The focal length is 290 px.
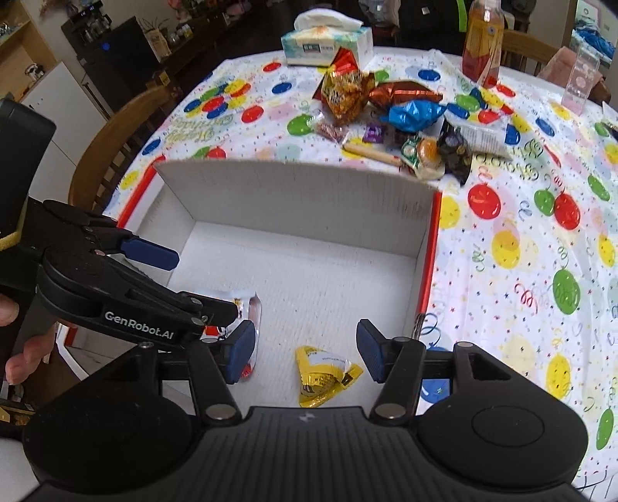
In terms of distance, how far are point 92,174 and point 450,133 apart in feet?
2.294

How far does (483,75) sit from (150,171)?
1.743ft

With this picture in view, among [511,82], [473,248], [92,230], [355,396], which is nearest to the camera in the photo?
[92,230]

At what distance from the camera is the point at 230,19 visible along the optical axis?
2.484m

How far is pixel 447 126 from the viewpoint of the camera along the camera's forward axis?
0.923 feet

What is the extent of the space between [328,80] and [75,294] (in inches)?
15.11

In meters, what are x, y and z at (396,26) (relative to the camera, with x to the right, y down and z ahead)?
(0.563, -1.434, 1.295)

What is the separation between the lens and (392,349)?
3.70 inches

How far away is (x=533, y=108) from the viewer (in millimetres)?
344

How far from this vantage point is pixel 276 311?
0.920 feet

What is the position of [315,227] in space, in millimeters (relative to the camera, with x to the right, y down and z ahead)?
(9, -30, 287)

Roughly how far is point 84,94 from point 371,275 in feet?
7.118

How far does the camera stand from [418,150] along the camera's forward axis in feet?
0.983

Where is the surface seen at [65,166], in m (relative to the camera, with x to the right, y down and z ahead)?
(-1.555, -0.591, 1.312)

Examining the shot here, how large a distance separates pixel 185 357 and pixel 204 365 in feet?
0.035

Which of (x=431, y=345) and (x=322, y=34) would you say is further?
(x=322, y=34)

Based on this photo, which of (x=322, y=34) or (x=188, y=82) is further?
(x=188, y=82)

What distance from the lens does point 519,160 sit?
0.304 m

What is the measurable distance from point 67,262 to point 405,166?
13.58 inches

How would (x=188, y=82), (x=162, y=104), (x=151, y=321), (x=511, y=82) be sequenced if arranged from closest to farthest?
(x=151, y=321)
(x=511, y=82)
(x=162, y=104)
(x=188, y=82)

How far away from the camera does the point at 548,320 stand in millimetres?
214

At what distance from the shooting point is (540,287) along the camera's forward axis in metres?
0.231

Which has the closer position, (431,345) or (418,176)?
(431,345)
